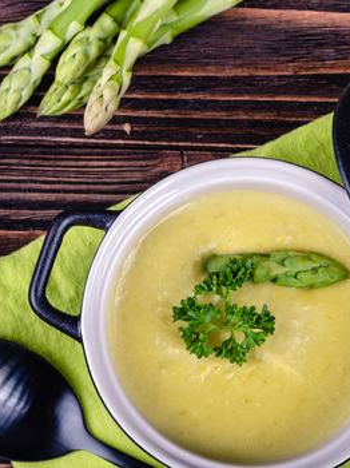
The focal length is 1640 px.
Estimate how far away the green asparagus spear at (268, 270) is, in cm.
78.0
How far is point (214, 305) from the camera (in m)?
0.777
